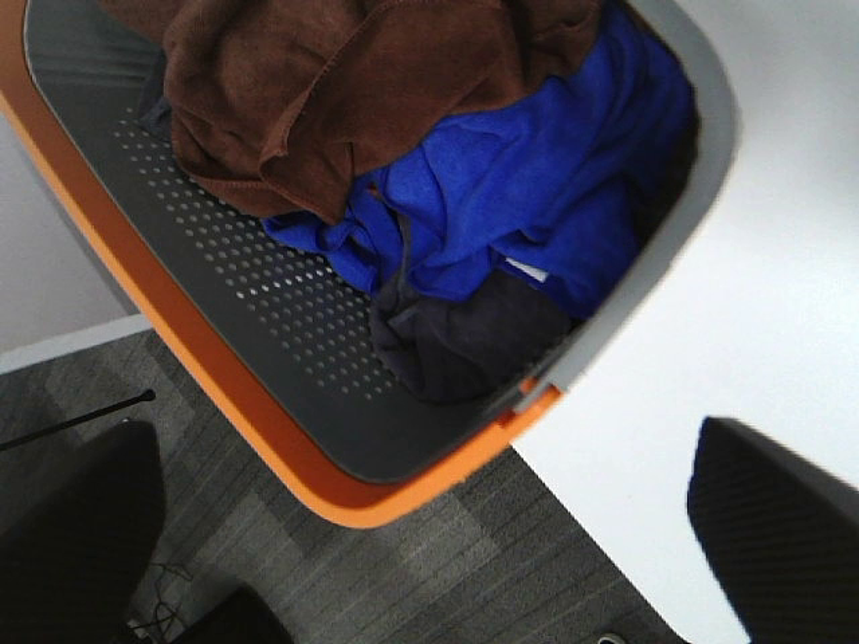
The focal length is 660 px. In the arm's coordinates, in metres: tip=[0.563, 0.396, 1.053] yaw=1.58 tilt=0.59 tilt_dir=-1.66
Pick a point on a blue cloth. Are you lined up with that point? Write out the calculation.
Blue cloth: at (534, 181)
Spot straight below the gripper: (630, 298)
Gap right in the picture ≈ -0.083 m
Gap up in the picture ≈ 0.020 m
Picture right, in the arm's axes = (cos(yaw), sin(yaw)) = (cos(1.58), sin(1.58)) = (-0.009, 1.000)
Picture up, in the arm's axes = (-sin(yaw), cos(yaw)) = (-1.000, -0.009)
Move = gap right * picture right + gap up * picture up = -0.083 * (-0.009, 1.000) + 0.020 * (-1.000, -0.009) = (-0.019, -0.083) m
Goal = tip + move = (0.563, 0.396) + (-0.019, -0.083) = (0.544, 0.313) m
Distance to move = sqrt((-0.019)^2 + (-0.083)^2) = 0.085 m
Lined up (within 0.02 m)? 0.085 >= 0.02, so no
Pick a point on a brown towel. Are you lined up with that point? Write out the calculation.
Brown towel: at (356, 90)
Spot straight below the gripper: (630, 298)
Gap right in the picture ≈ -0.188 m
Gap up in the picture ≈ 0.061 m
Picture right, in the arm's axes = (cos(yaw), sin(yaw)) = (cos(1.58), sin(1.58)) = (-0.009, 1.000)
Picture up, in the arm's axes = (-sin(yaw), cos(yaw)) = (-1.000, -0.009)
Move = gap right * picture right + gap up * picture up = -0.188 * (-0.009, 1.000) + 0.061 * (-1.000, -0.009) = (-0.059, -0.189) m
Goal = tip + move = (0.563, 0.396) + (-0.059, -0.189) = (0.504, 0.207) m
Distance to move = sqrt((-0.059)^2 + (-0.189)^2) = 0.198 m
Lined up (within 0.02 m)? 0.198 >= 0.02, so no
